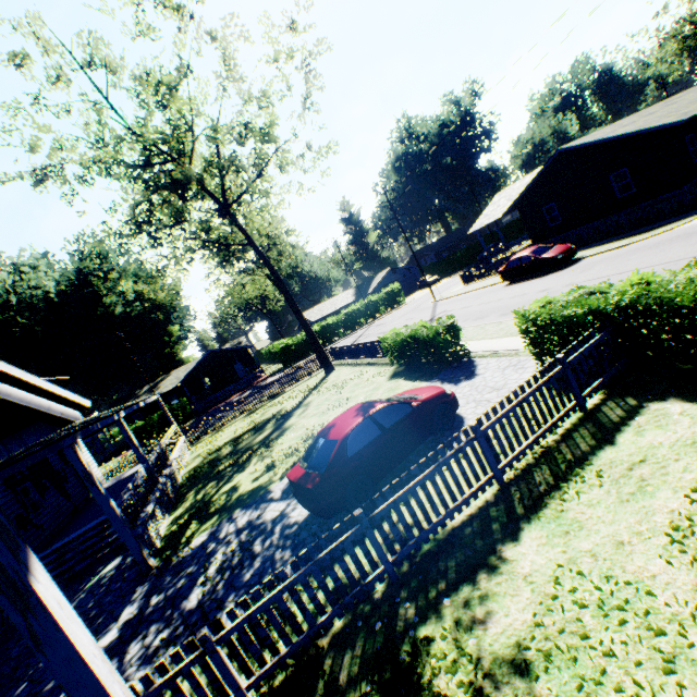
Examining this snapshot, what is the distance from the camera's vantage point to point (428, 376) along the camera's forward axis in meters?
14.1

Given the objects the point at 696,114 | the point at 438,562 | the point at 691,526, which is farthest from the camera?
the point at 696,114

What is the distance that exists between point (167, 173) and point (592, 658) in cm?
2287

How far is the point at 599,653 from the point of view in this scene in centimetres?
346

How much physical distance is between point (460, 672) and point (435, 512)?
2.17 m

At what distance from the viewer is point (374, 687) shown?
13.7ft

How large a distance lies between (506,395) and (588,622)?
3.48m

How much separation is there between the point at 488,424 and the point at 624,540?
2382 mm

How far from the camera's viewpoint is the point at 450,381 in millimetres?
12336

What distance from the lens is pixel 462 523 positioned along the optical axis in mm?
5918

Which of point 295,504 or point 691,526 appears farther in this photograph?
point 295,504

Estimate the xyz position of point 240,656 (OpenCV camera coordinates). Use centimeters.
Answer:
(-146, 415, 470)

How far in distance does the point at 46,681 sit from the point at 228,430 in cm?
1676

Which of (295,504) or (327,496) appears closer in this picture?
(327,496)

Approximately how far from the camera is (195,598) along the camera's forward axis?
7.59m

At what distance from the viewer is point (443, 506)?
593 cm

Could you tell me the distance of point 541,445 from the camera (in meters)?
6.69

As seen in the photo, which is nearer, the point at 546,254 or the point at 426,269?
the point at 546,254

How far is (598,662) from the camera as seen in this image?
339 cm

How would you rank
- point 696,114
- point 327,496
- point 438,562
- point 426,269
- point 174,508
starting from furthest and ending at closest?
1. point 426,269
2. point 696,114
3. point 174,508
4. point 327,496
5. point 438,562

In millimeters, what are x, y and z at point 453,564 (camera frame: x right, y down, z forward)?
(1580, 3249, 5238)

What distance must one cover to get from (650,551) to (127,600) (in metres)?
11.1

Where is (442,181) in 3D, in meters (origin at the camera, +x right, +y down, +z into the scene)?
(18.70, -33.19, 69.19)
